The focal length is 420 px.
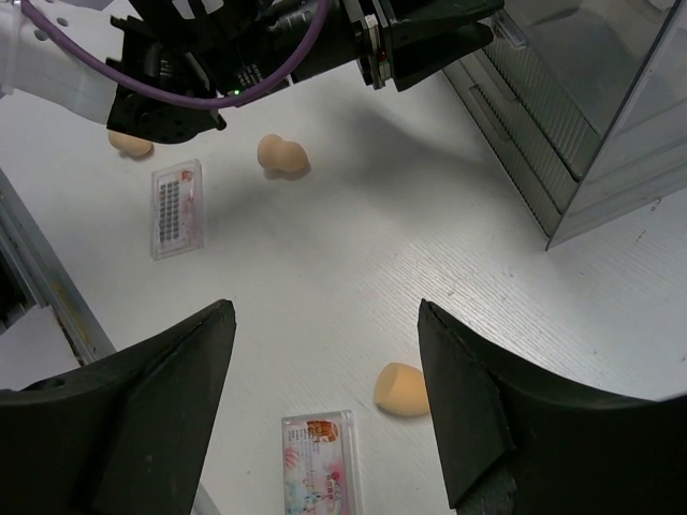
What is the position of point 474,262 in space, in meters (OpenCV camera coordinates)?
(0.123, -0.002, 0.394)

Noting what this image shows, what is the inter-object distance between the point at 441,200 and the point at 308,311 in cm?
17.4

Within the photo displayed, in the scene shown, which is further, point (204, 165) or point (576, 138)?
point (204, 165)

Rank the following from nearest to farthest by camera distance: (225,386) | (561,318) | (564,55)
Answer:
(564,55), (561,318), (225,386)

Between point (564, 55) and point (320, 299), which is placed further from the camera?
point (320, 299)

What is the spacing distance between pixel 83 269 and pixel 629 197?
576 millimetres

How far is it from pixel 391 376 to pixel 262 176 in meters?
0.28

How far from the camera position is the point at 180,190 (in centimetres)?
51.0

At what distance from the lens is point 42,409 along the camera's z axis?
2.16 inches

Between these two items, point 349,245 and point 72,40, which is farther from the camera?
point 349,245

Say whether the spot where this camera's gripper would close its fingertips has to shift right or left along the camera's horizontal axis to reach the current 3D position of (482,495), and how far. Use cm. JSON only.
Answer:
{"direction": "right", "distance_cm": 3.5}

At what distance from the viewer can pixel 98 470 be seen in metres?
0.07

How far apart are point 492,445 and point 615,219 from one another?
37.6cm

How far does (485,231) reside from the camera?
0.40 meters

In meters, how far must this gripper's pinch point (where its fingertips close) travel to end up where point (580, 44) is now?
0.20

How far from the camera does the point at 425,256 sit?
1.337ft

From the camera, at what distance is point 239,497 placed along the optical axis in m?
0.37

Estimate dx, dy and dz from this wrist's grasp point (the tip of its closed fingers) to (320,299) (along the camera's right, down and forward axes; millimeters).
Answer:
(-17, 19, 268)

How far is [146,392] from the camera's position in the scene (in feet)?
0.27

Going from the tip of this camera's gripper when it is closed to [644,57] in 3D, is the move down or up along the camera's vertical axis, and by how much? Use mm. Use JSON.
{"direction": "up", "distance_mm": 106}

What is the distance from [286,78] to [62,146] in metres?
0.46

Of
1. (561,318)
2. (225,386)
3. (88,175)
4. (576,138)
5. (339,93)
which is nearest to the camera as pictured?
(576,138)

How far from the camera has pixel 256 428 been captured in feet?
1.27

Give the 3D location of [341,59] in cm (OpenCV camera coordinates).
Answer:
(-0.1, -15.2, 31.1)

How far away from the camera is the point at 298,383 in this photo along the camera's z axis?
0.39m

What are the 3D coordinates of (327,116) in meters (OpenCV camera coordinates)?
(-0.019, -0.175, 0.498)

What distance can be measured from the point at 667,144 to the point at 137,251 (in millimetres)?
509
